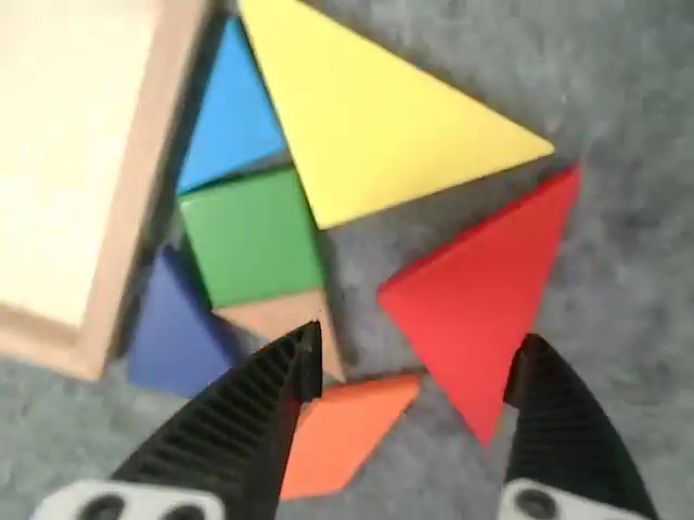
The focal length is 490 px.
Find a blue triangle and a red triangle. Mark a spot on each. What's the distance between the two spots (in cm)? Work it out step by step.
Blue triangle: pixel (181, 349), depth ≈ 14.9 cm
Red triangle: pixel (463, 303), depth ≈ 14.6 cm
Gap in the image plane ≈ 8.6 cm
Depth gap = 14.9 − 14.6 = 0.3 cm
Straight-line distance = √(gap in the image plane² + depth gap²) = √(8.6² + 0.3²) = 8.6 cm
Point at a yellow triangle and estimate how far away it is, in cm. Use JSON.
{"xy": [382, 135], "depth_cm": 12.9}
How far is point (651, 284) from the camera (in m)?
0.155
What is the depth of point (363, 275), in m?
0.153
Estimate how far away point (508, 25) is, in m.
0.129
